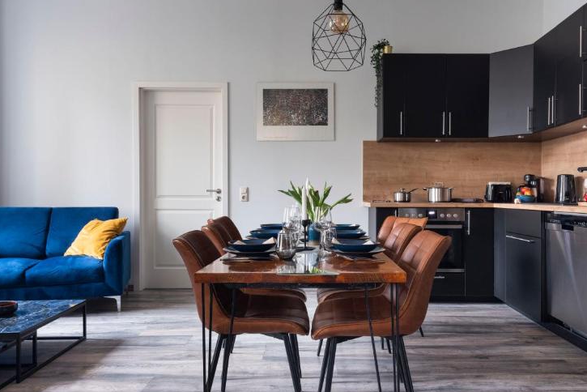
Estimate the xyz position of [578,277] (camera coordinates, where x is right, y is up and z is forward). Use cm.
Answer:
(181, -52, 295)

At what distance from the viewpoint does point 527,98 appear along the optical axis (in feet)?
13.2

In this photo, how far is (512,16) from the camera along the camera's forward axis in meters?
4.79

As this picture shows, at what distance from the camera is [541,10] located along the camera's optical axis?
4.78 meters

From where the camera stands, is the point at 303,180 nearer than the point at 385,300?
No

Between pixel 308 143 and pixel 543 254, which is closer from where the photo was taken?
pixel 543 254

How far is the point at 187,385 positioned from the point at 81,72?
12.1 feet

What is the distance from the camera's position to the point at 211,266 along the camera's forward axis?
72.8 inches

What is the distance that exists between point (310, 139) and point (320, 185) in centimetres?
48

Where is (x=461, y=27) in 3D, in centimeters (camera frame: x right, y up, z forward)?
(171, 171, 481)

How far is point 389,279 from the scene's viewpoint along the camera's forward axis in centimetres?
165

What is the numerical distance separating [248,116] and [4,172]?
2.54m

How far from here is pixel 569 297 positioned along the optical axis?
3.06 meters

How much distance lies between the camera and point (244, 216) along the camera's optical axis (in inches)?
194

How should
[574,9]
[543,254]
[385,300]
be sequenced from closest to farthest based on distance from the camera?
1. [385,300]
2. [543,254]
3. [574,9]

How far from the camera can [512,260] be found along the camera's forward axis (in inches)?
155

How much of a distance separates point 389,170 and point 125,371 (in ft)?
10.3

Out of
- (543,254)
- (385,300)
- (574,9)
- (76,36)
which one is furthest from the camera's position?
(76,36)

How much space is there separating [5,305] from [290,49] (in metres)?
3.37

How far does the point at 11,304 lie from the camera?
9.62 feet

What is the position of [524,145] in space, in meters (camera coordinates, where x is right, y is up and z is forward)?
(2.34, 0.51, 4.75)

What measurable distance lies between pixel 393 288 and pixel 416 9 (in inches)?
149

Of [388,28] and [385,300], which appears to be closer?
[385,300]
